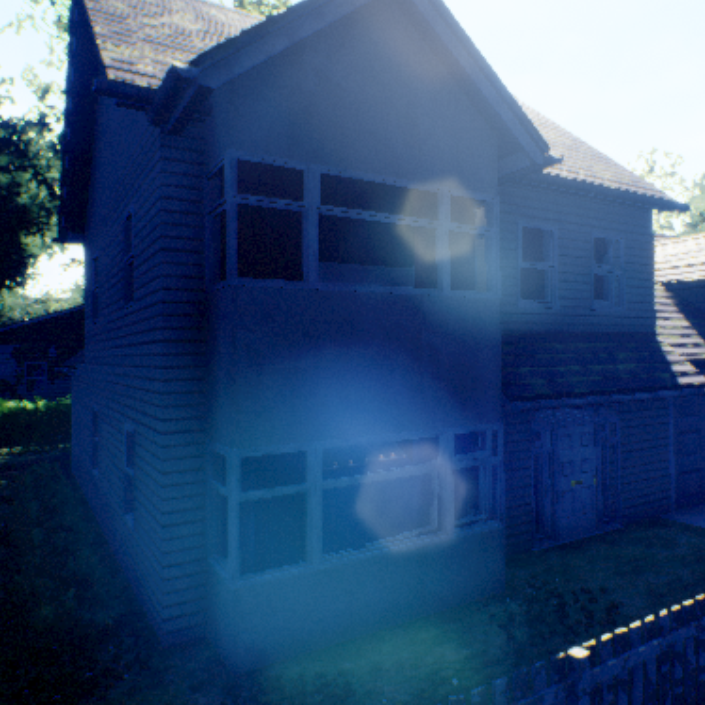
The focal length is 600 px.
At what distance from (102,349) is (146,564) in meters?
5.97

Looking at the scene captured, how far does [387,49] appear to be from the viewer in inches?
324

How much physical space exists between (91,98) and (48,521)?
9.14 m

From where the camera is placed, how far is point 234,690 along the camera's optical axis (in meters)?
6.81

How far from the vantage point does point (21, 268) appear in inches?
1535

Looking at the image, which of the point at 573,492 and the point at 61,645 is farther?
the point at 573,492

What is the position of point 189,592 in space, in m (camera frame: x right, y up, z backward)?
(-2.03, -3.07, -8.15)

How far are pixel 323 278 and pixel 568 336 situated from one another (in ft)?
33.9

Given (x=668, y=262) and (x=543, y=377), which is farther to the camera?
(x=668, y=262)

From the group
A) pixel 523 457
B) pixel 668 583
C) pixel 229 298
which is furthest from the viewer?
pixel 523 457

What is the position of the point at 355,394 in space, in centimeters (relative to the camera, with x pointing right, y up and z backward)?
(8, -55, -796)

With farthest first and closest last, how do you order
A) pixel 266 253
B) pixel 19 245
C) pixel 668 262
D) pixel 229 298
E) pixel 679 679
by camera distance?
pixel 19 245
pixel 668 262
pixel 266 253
pixel 229 298
pixel 679 679

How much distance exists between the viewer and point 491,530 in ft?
29.4

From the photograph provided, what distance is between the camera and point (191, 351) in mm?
8180

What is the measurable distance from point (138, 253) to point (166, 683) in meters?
5.83

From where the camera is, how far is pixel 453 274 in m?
9.21

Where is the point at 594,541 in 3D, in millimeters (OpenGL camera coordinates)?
(4660, -3619, -11125)

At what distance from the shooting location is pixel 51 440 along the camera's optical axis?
29392mm

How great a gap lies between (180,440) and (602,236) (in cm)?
890

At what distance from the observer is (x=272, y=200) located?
24.5 feet

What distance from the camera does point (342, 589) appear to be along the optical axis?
7847mm

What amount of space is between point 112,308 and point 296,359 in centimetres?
611

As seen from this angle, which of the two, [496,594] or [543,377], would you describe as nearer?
[496,594]
